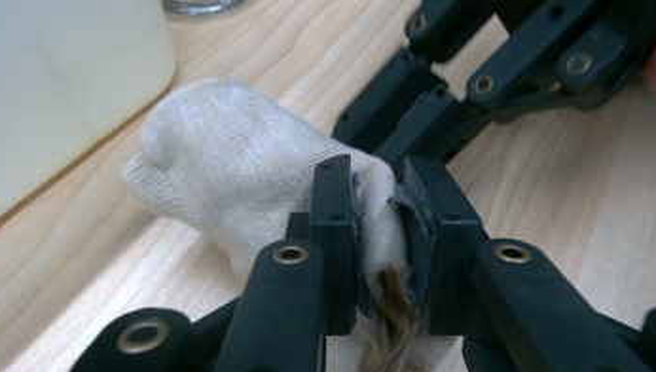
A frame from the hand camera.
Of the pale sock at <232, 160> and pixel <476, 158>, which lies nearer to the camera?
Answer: the pale sock at <232, 160>
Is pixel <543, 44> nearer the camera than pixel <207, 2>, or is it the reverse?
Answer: pixel <543, 44>
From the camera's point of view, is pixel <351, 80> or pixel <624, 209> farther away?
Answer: pixel <351, 80>
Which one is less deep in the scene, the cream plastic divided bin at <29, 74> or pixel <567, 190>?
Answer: the cream plastic divided bin at <29, 74>
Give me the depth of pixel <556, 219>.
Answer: about 14.2 centimeters
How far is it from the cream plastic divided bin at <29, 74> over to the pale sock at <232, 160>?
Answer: about 7.7 centimeters
